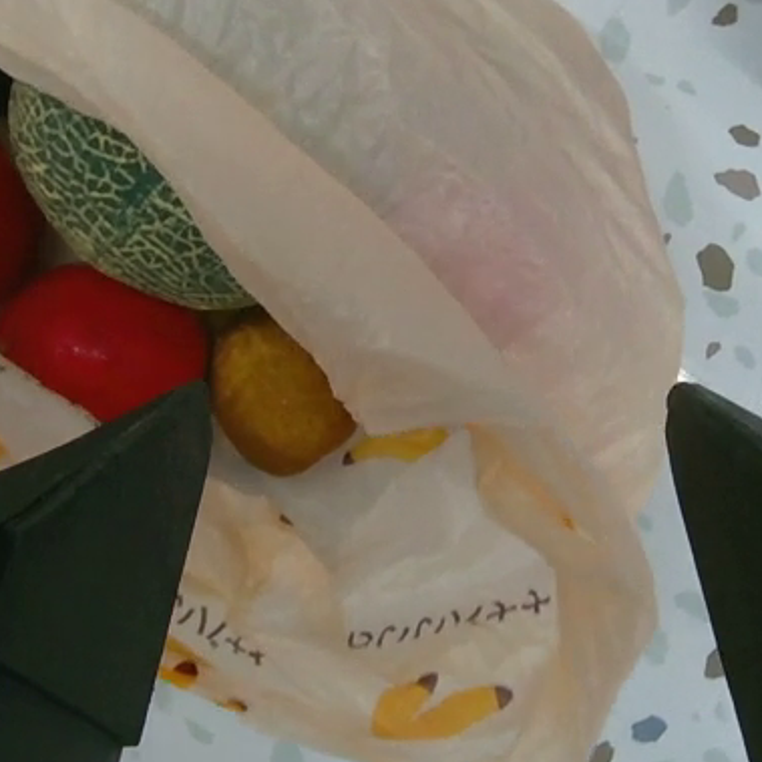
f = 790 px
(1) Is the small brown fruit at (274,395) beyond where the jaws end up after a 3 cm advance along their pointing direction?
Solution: yes
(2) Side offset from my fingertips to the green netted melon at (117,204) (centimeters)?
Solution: left: 9.3 cm
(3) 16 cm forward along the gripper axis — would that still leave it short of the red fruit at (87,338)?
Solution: no
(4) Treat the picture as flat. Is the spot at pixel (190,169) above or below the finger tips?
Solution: above
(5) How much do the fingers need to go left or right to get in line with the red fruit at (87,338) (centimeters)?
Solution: left: 11.9 cm
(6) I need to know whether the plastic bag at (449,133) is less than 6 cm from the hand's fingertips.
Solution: no
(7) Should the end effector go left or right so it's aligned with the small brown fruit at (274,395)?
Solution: left
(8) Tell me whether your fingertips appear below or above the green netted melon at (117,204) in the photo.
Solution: below
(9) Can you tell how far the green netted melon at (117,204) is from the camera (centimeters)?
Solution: 22.7 cm
